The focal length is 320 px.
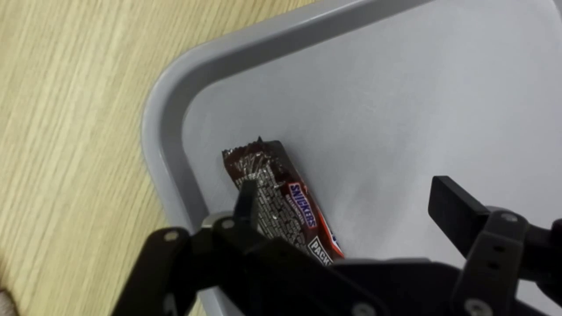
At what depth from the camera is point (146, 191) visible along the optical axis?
0.205 metres

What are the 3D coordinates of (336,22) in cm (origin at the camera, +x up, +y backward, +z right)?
(8.2, -19.5, 3.2)

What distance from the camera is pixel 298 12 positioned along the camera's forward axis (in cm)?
18.8

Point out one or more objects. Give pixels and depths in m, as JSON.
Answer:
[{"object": "grey tray", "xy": [372, 110], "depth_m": 0.209}, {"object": "wooden tabletop", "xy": [79, 110], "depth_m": 0.201}]

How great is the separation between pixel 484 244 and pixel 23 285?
25.4cm

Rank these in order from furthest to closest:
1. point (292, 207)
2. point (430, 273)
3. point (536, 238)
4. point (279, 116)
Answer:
point (279, 116) → point (292, 207) → point (536, 238) → point (430, 273)

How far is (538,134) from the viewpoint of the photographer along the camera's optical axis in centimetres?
21.6

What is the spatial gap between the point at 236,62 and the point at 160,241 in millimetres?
125

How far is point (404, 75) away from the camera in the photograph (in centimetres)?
20.9

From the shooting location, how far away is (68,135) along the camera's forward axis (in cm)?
20.1

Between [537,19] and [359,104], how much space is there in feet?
0.433

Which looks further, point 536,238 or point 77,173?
point 77,173

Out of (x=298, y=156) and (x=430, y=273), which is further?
(x=298, y=156)

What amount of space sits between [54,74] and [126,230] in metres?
0.107

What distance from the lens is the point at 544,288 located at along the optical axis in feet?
0.378

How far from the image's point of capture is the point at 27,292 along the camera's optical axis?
203 mm

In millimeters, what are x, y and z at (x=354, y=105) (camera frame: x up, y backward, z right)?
(34, -209, 46)

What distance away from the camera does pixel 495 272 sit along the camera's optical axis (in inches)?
3.31
